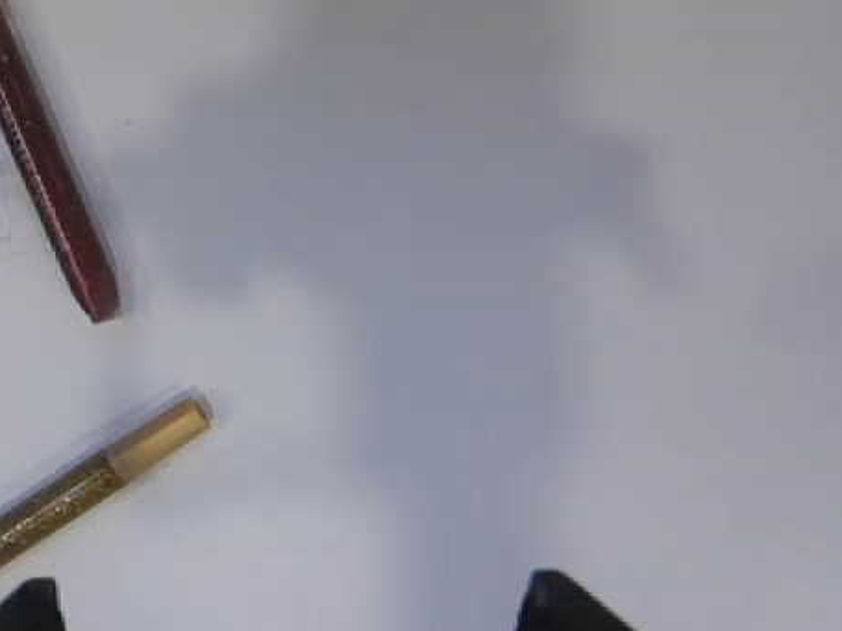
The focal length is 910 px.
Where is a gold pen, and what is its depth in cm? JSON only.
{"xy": [34, 517], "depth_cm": 28.9}
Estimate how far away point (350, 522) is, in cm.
29.9
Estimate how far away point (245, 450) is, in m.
0.296
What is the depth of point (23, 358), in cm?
29.3
